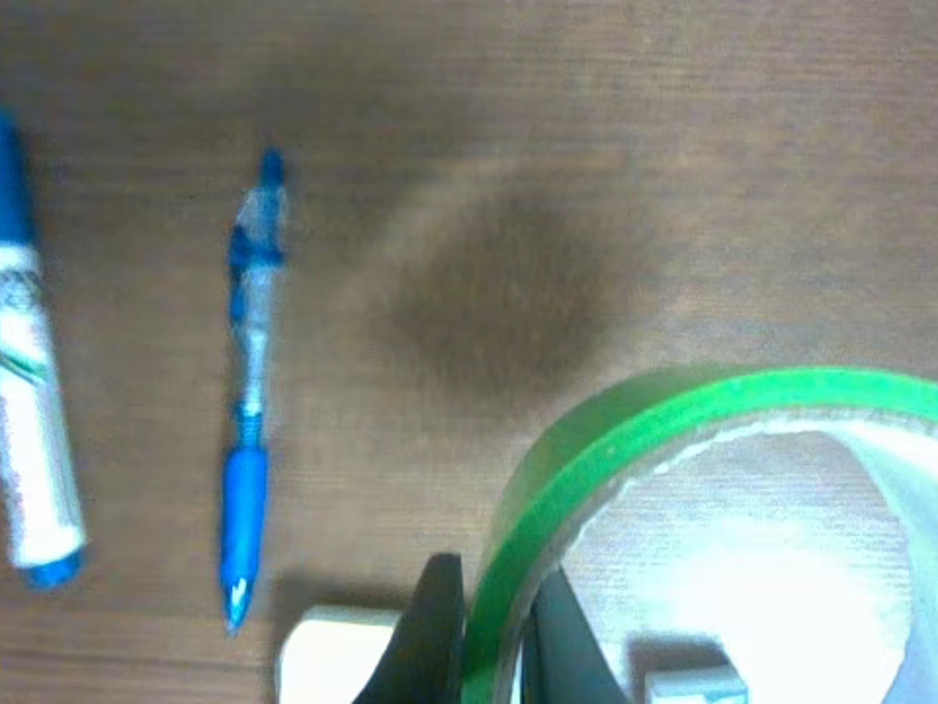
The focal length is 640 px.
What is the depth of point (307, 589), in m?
0.20
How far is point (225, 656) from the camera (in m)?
0.20
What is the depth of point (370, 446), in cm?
20.0
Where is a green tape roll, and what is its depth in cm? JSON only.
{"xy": [552, 482], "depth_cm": 7.4}
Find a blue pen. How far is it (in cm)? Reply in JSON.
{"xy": [256, 261], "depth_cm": 18.7}
